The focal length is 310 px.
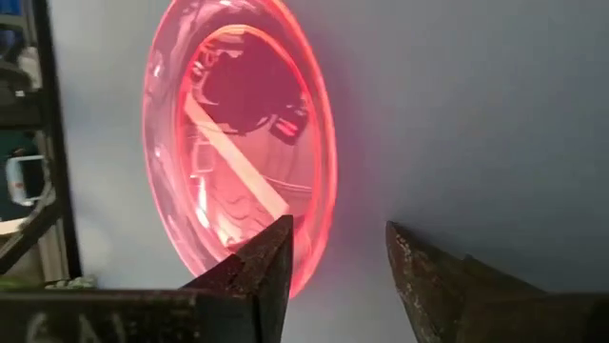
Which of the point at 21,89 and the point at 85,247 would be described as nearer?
the point at 21,89

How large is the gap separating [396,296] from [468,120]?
0.066 meters

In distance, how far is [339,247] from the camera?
12.7cm

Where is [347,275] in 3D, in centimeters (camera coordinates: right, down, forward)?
(1.7, 4.2, 12.6)

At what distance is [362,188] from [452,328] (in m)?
0.058

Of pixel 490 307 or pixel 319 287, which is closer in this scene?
pixel 490 307

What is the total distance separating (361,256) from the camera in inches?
4.74

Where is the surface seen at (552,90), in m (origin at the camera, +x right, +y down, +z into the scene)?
(0.060, -0.020, 0.075)

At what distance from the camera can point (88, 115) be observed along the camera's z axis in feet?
1.111

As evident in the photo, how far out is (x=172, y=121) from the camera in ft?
0.678

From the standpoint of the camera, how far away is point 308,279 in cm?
14.2

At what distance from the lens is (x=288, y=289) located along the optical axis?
0.310 ft

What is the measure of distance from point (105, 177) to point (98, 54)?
0.125 meters

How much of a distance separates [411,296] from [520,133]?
52 mm

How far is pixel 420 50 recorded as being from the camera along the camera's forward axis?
3.73 inches

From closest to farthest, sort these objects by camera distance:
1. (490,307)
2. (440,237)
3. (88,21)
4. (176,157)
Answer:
(490,307) < (440,237) < (176,157) < (88,21)

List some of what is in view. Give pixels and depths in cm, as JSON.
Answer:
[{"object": "plate", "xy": [239, 143], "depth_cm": 16.2}]

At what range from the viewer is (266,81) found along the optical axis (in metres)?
0.143
